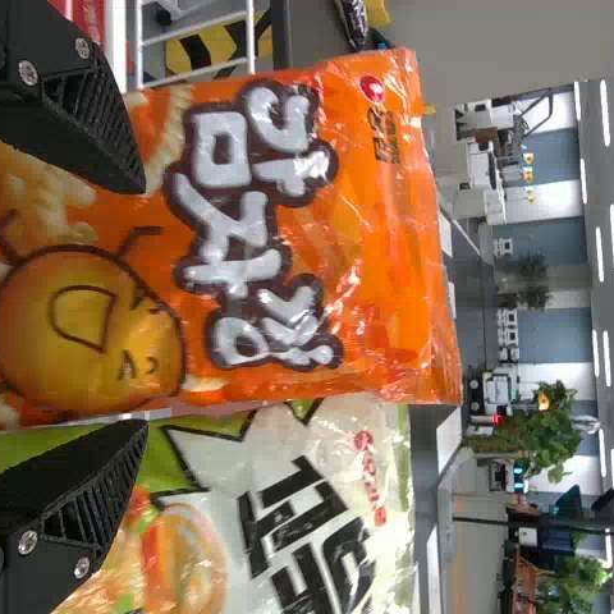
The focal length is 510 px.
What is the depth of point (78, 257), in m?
0.193
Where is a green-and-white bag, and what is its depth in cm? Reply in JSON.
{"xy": [335, 511], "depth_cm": 21.9}
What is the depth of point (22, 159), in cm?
19.2
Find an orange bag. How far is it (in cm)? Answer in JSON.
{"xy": [296, 232], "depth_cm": 20.2}
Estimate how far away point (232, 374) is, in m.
0.210
